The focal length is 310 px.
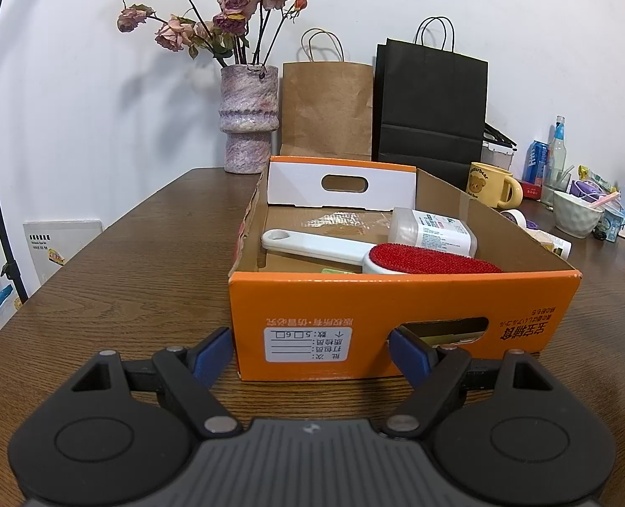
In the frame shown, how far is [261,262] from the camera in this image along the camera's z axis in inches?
11.10

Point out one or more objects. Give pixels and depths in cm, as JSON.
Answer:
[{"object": "orange box", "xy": [402, 316], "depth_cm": 14.8}]

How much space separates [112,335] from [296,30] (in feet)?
2.42

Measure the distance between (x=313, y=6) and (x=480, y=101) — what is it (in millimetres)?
457

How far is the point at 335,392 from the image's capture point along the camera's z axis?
0.533 ft

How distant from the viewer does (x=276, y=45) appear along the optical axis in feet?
2.04

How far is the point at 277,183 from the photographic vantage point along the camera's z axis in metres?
0.43

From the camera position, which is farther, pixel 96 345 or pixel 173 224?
pixel 173 224

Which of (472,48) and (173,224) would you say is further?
(472,48)

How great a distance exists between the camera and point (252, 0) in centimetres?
42.1

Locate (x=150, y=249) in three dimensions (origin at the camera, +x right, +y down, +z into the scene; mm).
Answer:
(-176, -4, 306)

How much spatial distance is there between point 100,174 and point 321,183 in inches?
28.28

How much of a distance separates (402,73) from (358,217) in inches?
15.36

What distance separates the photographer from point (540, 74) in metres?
0.62

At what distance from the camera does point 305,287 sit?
13.4 centimetres

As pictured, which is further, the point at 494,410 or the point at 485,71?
the point at 485,71

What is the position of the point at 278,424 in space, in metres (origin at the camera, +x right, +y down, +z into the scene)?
(-0.007, 0.035, 0.056)

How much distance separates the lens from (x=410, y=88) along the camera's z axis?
579 mm
